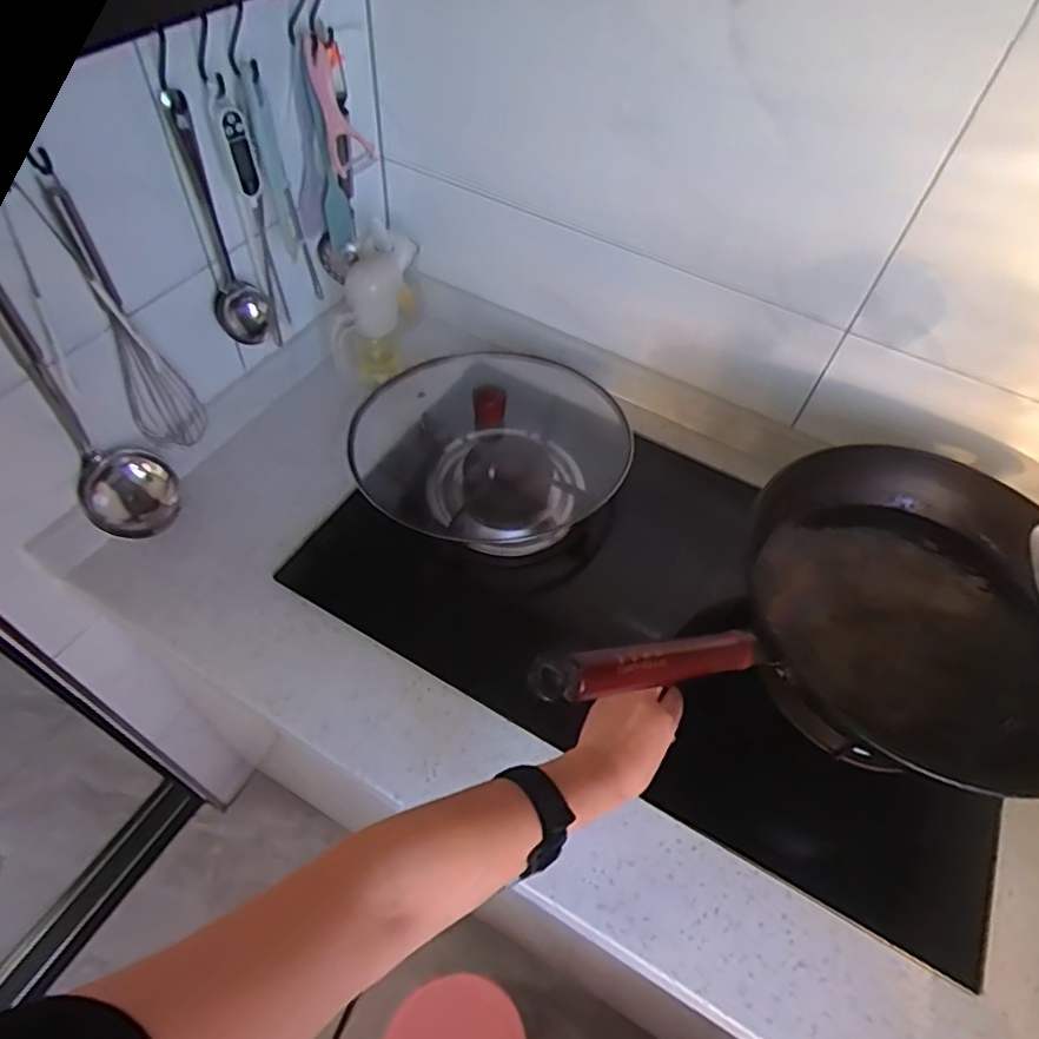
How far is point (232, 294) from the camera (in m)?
0.630
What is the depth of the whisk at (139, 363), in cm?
60.8
